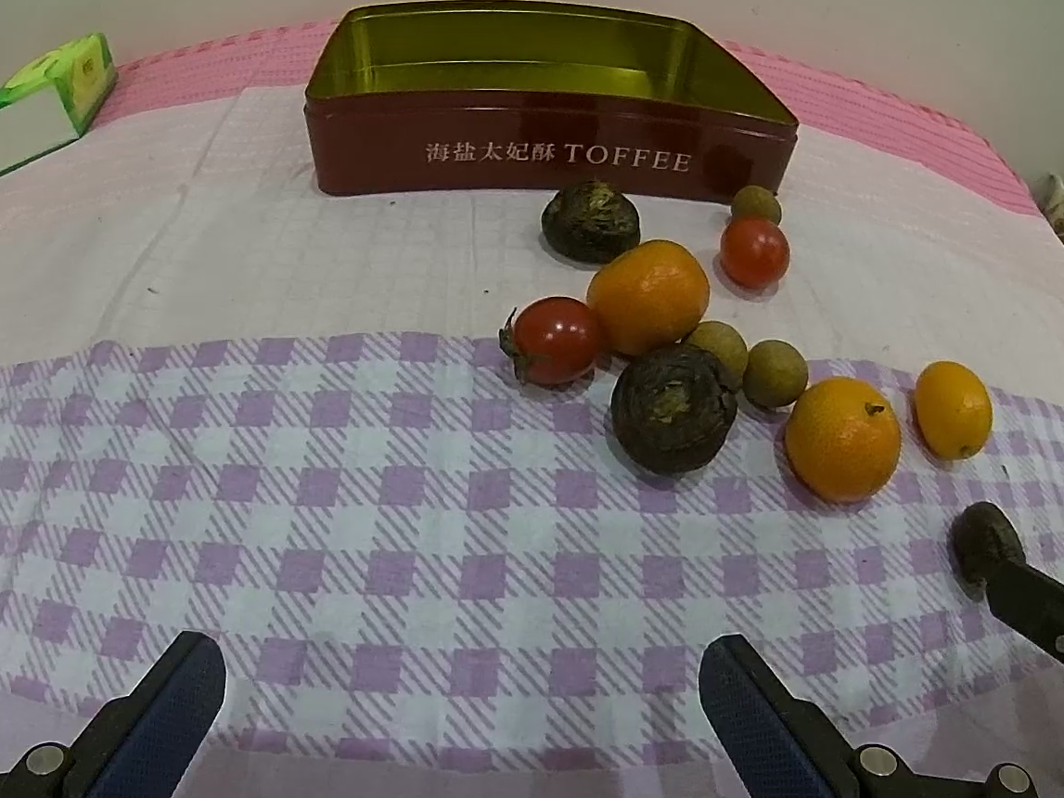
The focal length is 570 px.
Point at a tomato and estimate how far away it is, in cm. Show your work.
Position in the image: (553, 342)
Edge pixels: (512, 361), (598, 320)
Span in pixels = √((598 - 512)² + (361 - 320)²) = 95 px
Real span ≈ 3.0 cm
Depth = focal length × real span / span in pixels = 570 × 3.0 / 95 = 18.0 cm
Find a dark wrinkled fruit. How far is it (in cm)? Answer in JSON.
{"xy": [672, 397], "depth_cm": 15.6}
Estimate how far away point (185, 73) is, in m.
0.351
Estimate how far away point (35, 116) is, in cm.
27.4
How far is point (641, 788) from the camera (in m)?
0.124
